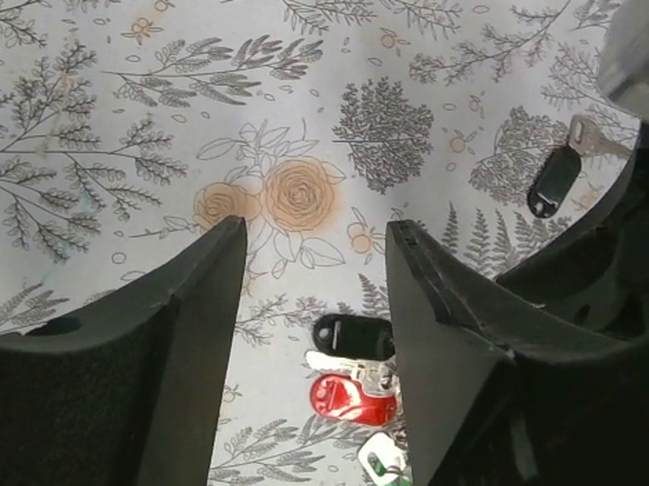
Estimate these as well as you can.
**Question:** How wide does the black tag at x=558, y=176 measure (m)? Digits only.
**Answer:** 0.023

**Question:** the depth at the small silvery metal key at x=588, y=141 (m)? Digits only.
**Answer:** 0.339

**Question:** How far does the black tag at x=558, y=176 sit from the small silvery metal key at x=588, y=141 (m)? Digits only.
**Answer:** 0.034

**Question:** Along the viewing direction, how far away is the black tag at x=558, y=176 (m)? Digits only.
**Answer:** 0.329

